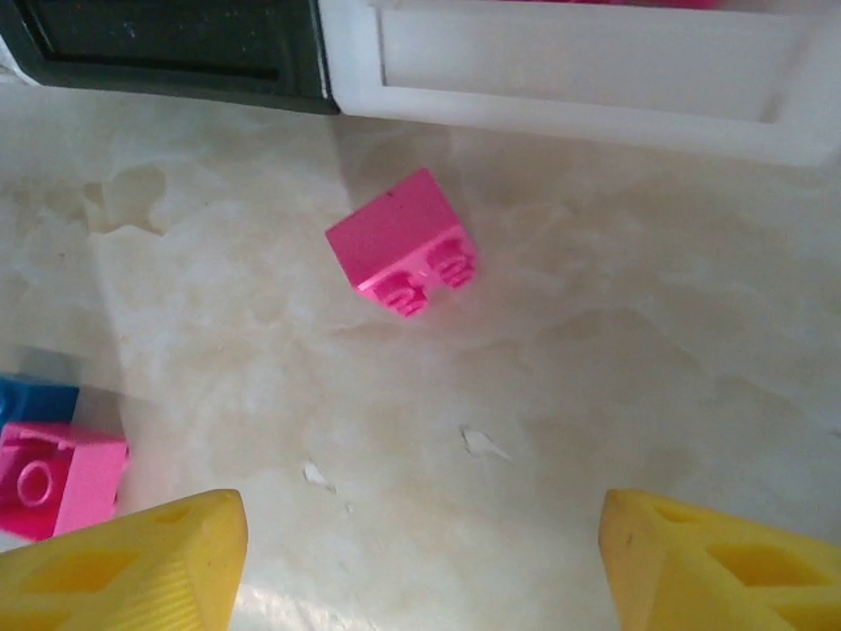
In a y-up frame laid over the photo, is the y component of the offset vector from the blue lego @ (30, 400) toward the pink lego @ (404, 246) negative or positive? positive
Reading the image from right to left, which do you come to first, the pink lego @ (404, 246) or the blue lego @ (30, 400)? the pink lego
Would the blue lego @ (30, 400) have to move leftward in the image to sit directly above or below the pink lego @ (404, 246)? no
